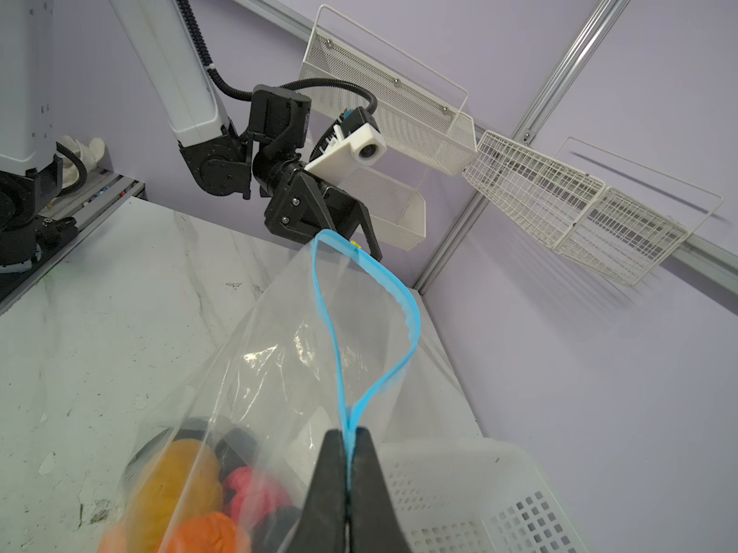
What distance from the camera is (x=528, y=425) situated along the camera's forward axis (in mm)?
537

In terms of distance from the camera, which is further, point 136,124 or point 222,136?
point 136,124

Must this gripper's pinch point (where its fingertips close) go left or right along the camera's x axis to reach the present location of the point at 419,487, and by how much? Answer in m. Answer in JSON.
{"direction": "right", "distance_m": 0.064}

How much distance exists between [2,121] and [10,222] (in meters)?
0.11

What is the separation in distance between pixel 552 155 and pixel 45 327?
851 millimetres

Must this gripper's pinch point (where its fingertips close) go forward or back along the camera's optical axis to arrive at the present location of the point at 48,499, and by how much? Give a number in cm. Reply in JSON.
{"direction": "forward", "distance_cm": 15.4}

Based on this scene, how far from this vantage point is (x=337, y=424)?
0.837 ft

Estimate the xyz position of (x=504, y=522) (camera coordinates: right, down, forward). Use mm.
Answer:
(171, 294, 423)

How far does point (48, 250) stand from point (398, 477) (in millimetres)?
548

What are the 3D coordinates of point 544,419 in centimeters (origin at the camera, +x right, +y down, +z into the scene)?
(27.2, 20.8, 51.9)

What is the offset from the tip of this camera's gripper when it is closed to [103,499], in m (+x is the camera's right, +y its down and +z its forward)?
(-0.232, 0.142, 0.172)

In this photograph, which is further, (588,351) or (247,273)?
(247,273)

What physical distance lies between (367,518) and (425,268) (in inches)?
33.01

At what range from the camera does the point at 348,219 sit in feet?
1.21

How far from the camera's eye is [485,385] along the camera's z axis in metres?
0.63

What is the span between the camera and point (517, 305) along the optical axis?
2.046ft

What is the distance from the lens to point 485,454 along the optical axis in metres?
0.40

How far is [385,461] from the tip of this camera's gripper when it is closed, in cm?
27.1

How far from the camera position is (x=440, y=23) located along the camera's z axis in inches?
22.34

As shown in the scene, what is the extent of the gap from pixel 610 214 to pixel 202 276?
65.2 centimetres

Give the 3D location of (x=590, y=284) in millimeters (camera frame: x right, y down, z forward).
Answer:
(342, 10, 517)

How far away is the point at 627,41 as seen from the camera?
566 mm

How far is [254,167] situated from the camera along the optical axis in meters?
0.39

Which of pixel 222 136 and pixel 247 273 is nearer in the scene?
pixel 222 136

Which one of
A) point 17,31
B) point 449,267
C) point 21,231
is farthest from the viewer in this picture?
point 449,267

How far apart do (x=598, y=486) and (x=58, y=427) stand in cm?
62.8

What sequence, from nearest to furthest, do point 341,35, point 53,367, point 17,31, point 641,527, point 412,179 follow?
point 17,31, point 53,367, point 641,527, point 341,35, point 412,179
